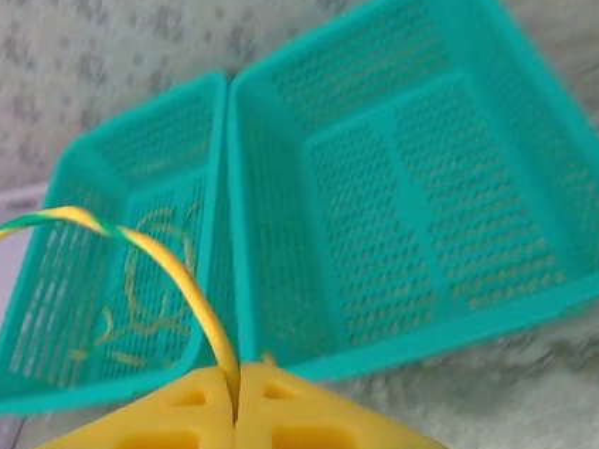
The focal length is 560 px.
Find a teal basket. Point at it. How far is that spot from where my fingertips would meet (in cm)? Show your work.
Where the fingertips would meet: at (234, 397), depth ≈ 9.3 cm
Teal basket: at (429, 201), depth ≈ 49.5 cm
Ahead = object depth − fingertip depth = 49.5 − 9.3 = 40.2 cm
Right of the fingertips ≈ 17.9 cm
Down from the fingertips ≈ -2.3 cm
Straight-line distance = √(ahead² + right² + down²) = √(40.2² + 17.9² + (-2.3)²) = 44.1 cm
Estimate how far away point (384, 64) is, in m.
0.57
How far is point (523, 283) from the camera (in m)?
0.41
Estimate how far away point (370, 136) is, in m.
0.58
